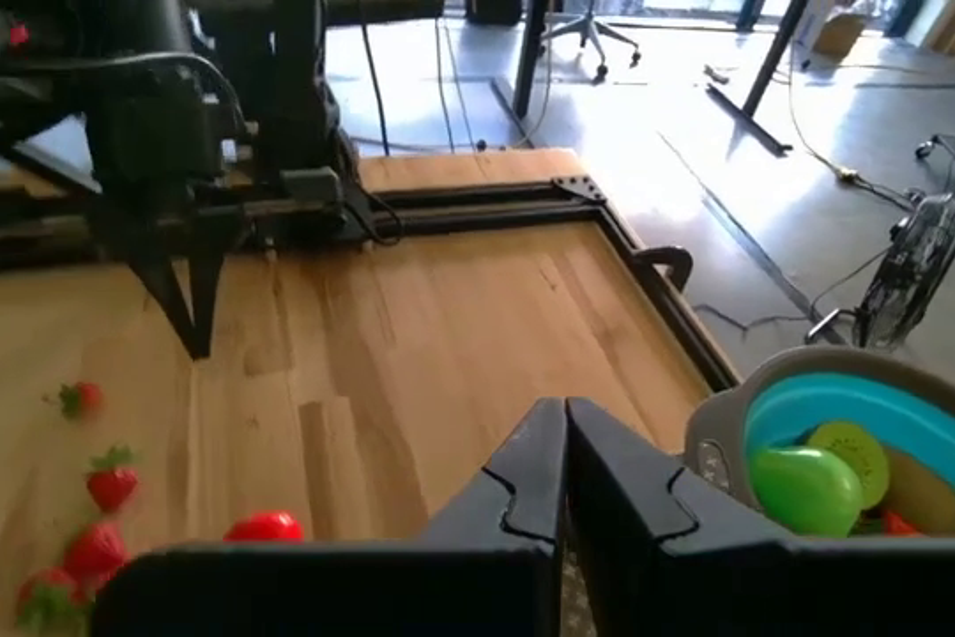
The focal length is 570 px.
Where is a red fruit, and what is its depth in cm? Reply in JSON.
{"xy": [283, 524], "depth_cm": 41.4}
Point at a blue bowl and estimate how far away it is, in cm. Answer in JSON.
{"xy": [810, 399], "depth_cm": 35.2}
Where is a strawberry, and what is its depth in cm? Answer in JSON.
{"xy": [110, 483], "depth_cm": 41.6}
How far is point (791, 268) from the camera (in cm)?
232.1
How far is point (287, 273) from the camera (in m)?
0.624
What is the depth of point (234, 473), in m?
0.456
